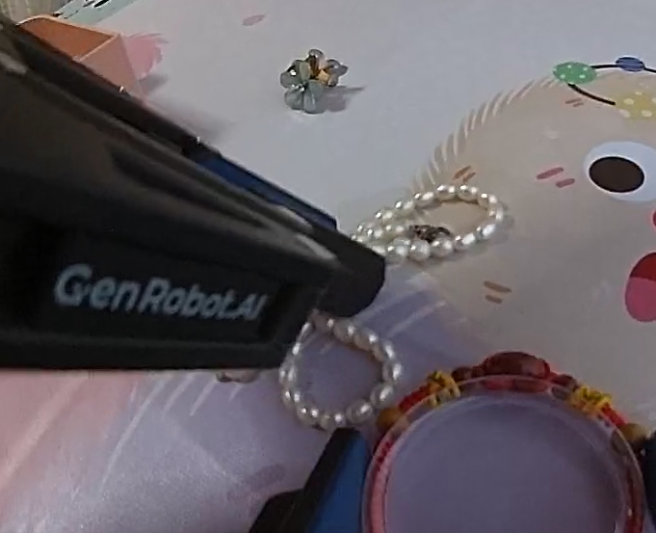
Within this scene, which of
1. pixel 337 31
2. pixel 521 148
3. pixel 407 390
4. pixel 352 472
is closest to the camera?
pixel 352 472

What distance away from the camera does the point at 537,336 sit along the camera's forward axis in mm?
139

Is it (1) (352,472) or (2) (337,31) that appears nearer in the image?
(1) (352,472)

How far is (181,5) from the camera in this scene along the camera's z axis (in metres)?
0.352

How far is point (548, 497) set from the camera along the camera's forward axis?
0.111 metres

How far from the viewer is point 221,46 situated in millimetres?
289

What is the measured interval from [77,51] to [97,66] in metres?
0.058

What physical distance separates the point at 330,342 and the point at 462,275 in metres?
0.040

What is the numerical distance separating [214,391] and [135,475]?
3.1cm

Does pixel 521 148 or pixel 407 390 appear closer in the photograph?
pixel 407 390

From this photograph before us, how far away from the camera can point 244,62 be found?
270 millimetres

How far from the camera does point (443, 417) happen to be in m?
0.128

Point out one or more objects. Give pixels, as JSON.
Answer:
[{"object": "red bracelet", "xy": [505, 496]}]

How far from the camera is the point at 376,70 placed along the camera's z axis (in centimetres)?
23.8

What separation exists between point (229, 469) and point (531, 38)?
0.210m

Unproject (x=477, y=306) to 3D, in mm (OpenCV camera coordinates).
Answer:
(39, 10, 150)

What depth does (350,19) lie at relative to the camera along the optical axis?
27.7cm

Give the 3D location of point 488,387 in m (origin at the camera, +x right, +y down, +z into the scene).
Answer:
(0.035, 0.027, 0.124)
